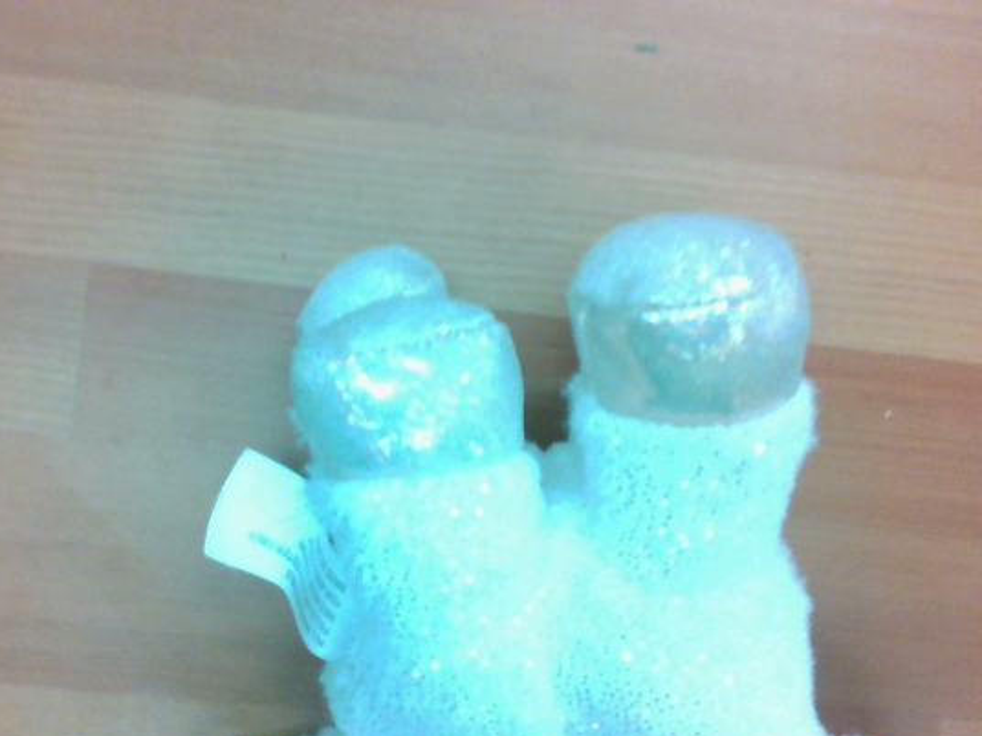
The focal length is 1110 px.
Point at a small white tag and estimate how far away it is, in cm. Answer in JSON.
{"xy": [262, 522], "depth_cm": 22.2}
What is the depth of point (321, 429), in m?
0.195
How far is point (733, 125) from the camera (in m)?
0.258
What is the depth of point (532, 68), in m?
0.257
